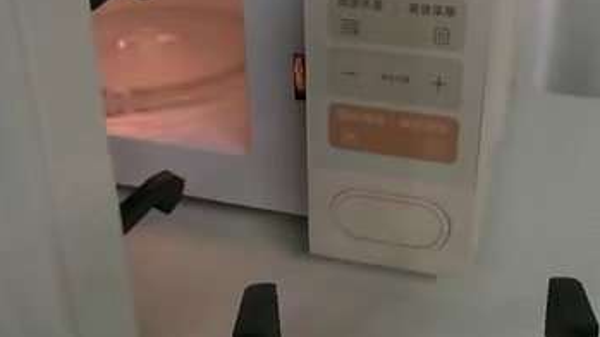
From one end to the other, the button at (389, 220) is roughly 0.057 metres.
